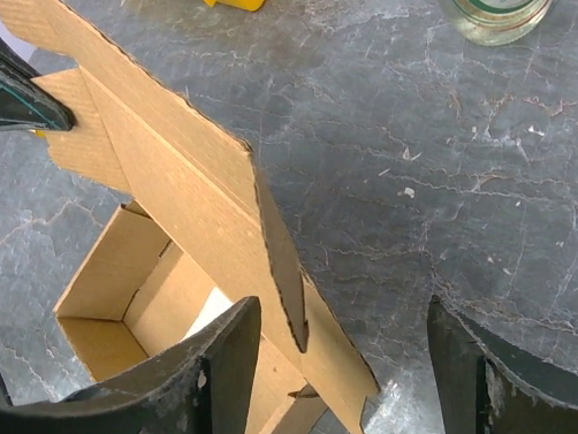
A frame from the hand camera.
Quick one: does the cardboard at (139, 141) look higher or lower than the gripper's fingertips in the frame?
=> Higher.
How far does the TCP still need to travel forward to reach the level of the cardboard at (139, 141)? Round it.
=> 4 in.
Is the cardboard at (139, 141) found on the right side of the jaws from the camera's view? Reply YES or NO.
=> NO.
